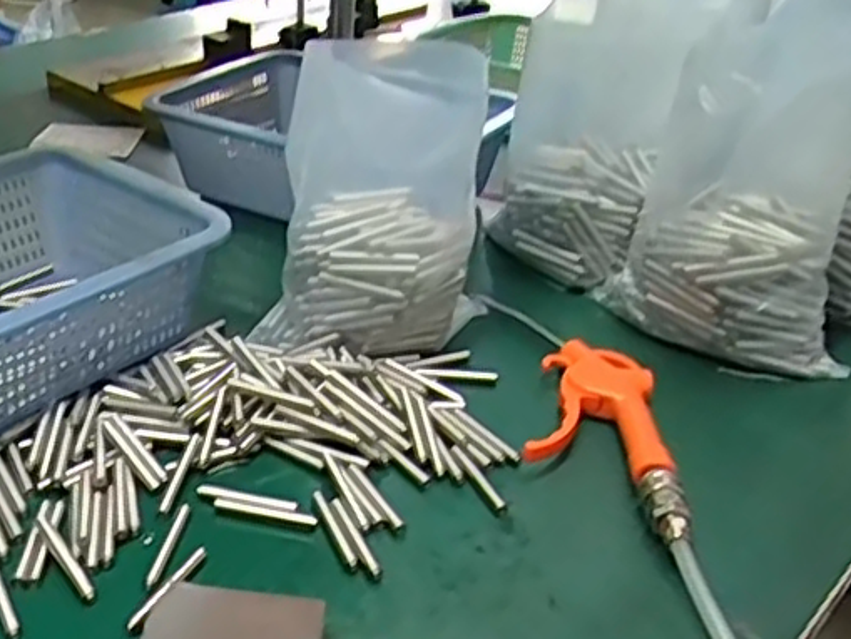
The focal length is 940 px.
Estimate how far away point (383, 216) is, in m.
0.587
